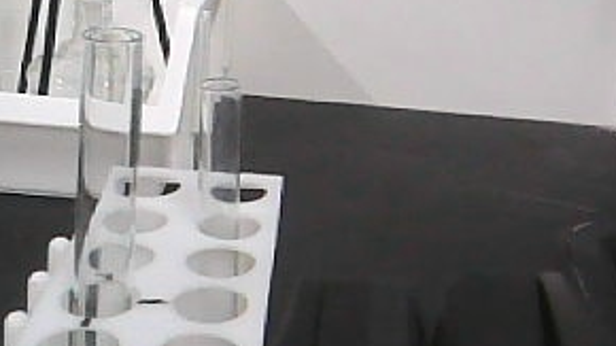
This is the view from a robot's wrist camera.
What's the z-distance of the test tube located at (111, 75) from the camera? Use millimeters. 315
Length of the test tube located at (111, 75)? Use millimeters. 88
